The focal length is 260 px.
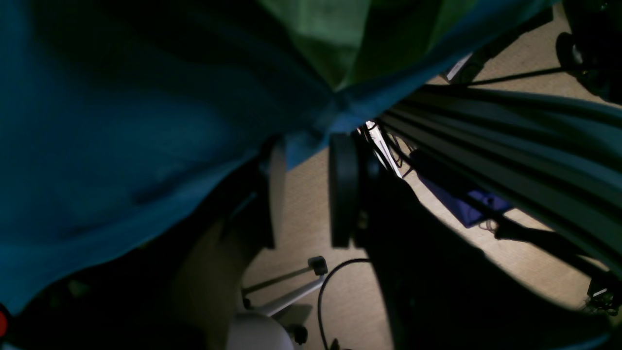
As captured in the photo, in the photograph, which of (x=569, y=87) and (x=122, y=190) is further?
(x=569, y=87)

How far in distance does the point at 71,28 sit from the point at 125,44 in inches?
0.85

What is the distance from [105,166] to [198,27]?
0.085m

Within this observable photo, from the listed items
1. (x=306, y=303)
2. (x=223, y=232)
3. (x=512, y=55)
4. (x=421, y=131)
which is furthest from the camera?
(x=306, y=303)

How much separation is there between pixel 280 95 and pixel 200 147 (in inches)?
1.95

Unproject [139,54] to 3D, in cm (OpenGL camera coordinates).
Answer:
(-7.9, 5.5, -11.7)

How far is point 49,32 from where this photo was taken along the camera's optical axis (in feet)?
0.362

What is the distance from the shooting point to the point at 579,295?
4.186ft

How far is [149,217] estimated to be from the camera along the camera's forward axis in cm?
14.9

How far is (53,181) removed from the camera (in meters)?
0.134

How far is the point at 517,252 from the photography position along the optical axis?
1165 mm

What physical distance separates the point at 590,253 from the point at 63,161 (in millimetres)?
276

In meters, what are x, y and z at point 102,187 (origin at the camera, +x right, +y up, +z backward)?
(-0.113, -0.005, -0.138)

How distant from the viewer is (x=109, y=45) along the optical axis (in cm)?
11.5

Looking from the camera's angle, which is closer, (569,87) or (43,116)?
(43,116)

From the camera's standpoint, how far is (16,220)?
141 millimetres

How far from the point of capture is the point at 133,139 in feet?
0.426

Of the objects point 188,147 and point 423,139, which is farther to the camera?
point 423,139

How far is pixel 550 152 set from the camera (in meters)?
0.140

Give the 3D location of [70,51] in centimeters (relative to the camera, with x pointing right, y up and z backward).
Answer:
(-10.8, 5.6, -11.4)

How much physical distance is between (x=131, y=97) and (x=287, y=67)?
0.074 metres

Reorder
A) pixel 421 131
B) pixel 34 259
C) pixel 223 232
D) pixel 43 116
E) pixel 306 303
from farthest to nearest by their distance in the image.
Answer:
pixel 306 303 → pixel 421 131 → pixel 34 259 → pixel 43 116 → pixel 223 232

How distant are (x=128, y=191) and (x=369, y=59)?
0.141 meters
